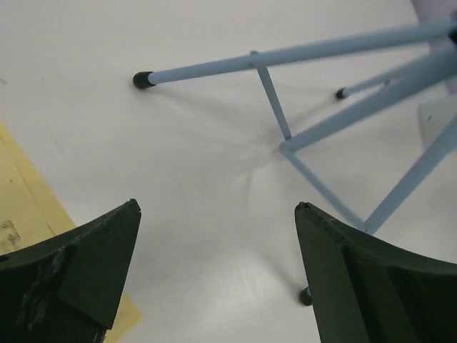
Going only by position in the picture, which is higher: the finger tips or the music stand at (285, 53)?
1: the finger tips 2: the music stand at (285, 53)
2

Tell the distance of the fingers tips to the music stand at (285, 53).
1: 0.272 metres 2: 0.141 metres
2

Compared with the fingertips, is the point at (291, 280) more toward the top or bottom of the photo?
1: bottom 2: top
1

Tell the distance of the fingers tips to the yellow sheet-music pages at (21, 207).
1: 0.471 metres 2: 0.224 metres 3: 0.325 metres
2

